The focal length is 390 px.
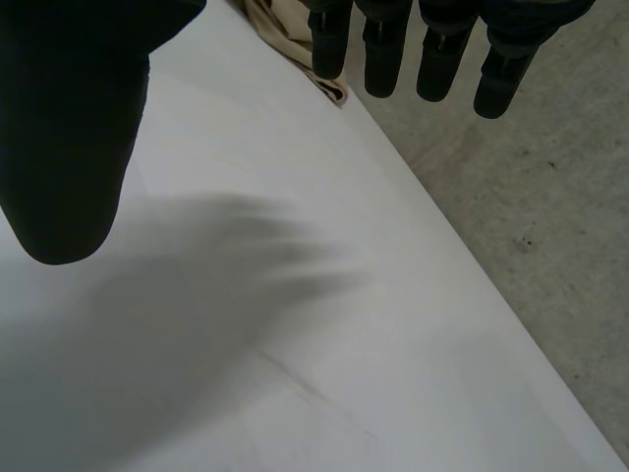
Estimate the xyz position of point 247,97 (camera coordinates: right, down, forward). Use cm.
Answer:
(-5.6, -11.8, 33.9)

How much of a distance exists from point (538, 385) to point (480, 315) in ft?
0.347

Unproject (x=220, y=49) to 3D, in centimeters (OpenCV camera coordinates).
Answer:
(-8.5, -17.3, 36.4)

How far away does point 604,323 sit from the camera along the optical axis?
0.522 metres

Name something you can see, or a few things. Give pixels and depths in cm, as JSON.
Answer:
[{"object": "beige garment", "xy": [276, 24], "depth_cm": 47.5}]

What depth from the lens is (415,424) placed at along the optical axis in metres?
0.227

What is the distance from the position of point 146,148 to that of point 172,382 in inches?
4.89

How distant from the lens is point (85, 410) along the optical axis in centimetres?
11.6

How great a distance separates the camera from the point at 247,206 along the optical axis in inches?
9.36

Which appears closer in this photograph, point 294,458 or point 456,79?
point 294,458

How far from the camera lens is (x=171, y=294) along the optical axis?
16.2 cm

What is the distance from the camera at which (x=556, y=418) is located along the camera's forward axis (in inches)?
16.44

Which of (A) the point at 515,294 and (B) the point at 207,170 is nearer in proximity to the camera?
(B) the point at 207,170

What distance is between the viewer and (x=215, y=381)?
0.153 m

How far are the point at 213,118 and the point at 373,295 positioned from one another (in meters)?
0.172

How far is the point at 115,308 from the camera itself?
141 millimetres

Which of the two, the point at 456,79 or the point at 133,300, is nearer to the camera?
the point at 133,300

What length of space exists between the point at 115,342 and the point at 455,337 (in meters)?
0.295
